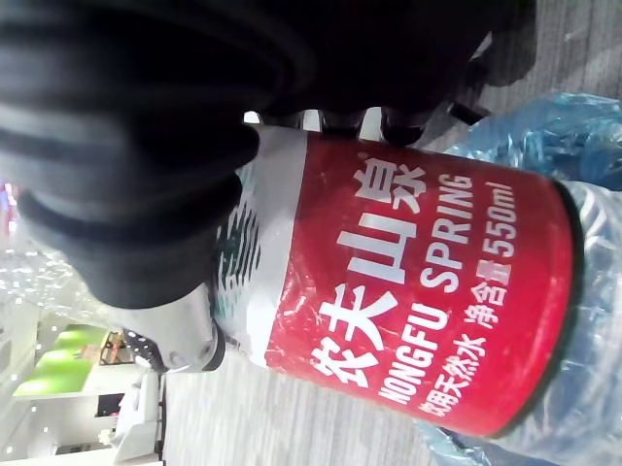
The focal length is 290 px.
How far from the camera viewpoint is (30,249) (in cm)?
9.4

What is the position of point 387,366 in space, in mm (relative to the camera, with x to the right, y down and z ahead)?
(23, 34, 79)

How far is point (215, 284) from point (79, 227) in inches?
1.72

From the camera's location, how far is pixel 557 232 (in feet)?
0.255

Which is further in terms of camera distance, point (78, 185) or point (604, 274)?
point (604, 274)

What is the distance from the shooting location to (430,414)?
0.281 ft

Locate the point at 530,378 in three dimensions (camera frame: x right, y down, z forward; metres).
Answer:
(0.058, 0.035, 0.075)

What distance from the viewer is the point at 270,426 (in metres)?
1.085

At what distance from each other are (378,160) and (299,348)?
0.194 feet

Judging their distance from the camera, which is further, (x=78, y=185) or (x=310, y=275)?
(x=310, y=275)

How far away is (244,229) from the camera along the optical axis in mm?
87

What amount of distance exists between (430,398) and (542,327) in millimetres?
34

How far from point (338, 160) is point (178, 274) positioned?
53 millimetres

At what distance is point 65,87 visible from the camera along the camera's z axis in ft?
0.121

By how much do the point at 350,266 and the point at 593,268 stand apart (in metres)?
0.063

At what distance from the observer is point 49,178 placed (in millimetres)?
43

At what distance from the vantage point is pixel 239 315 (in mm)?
90

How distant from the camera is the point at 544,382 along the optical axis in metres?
0.075

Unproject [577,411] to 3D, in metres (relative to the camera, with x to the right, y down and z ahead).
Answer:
(0.072, 0.045, 0.075)

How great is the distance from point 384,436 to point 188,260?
705 millimetres

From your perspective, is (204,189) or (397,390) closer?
(204,189)
